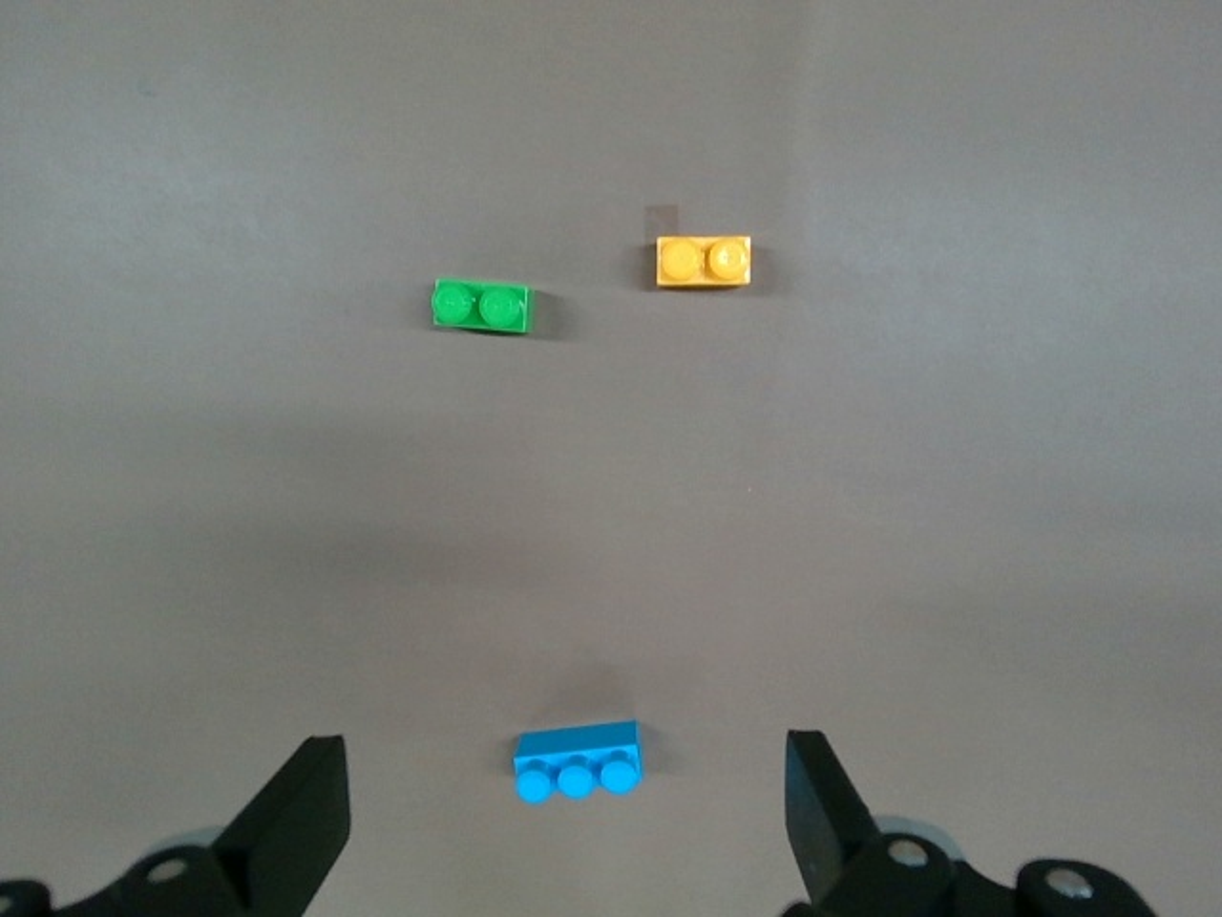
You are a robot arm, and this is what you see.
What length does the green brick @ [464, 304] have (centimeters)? The longest side of the green brick @ [464, 304] is approximately 6.5 centimeters.
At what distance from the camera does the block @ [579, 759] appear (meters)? In camera coordinates, the block @ [579, 759] has a depth of 0.555 meters.
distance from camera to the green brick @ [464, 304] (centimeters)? The green brick @ [464, 304] sits 48.5 centimeters from the camera.
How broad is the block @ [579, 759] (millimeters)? In reality, the block @ [579, 759] is 54 millimeters wide.
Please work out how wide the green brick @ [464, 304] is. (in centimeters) The width of the green brick @ [464, 304] is 3.2 centimeters.
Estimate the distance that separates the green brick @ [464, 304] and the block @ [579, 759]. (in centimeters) In the real scene, the green brick @ [464, 304] and the block @ [579, 759] are separated by 34.1 centimeters, point to point.
